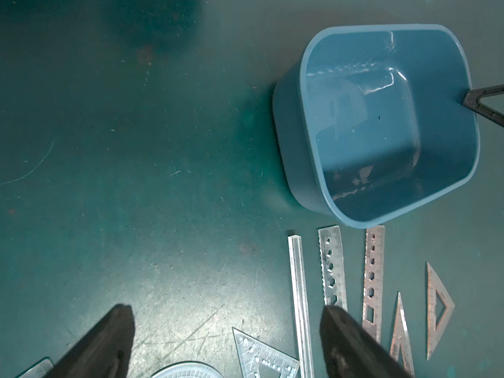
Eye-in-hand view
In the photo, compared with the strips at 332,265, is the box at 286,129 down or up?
up
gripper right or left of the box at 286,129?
left
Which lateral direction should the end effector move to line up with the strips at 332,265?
right
